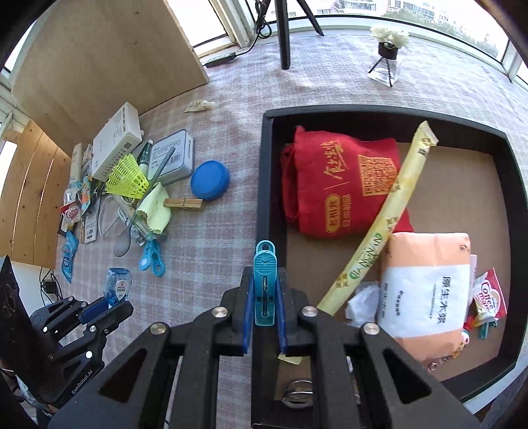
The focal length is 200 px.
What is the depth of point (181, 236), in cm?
23.5
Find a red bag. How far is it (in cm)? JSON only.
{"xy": [338, 179], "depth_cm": 15.4}
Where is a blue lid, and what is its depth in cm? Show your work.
Position in the image: (210, 181)
Endpoints: (200, 198), (220, 162)
Apparent size = √((220 − 200)² + (198 − 162)²) = 41 px
Physical size ≈ 4.7 cm
Depth = focal length × physical size / apparent size = 200 × 4.7 / 41 = 22.9 cm
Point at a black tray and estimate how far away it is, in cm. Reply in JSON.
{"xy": [365, 122], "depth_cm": 17.1}
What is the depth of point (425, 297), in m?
0.11
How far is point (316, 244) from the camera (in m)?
0.19
